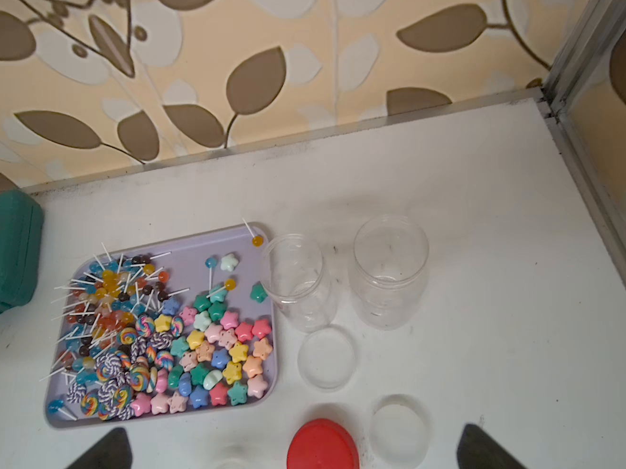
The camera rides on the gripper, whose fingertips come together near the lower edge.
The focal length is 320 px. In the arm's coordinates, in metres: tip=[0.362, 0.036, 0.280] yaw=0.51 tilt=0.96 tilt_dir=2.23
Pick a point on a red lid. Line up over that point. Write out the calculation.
Red lid: pixel (322, 462)
Going straight down, the gripper lands at: (340, 445)
Offset right in the image ~ -0.019 m
Offset up in the image ~ -0.013 m
Image right, in the arm's axes = (cos(yaw), sin(yaw)) = (cos(0.51), sin(0.51)) = (0.873, 0.488)
Image up, in the arm's axes = (-sin(yaw), cos(yaw)) = (-0.488, 0.873)
Move = offset right * image right + offset up * image up = -0.019 * (0.873, 0.488) + (-0.013) * (-0.488, 0.873) = (-0.010, -0.021) m
Goal = tip + move = (0.362, 0.036) + (-0.010, -0.021) = (0.352, 0.015) m
Distance to move = sqrt((-0.010)**2 + (-0.021)**2) = 0.023 m
Lined up to begin with (within 0.02 m)? 0.023 >= 0.02, so no
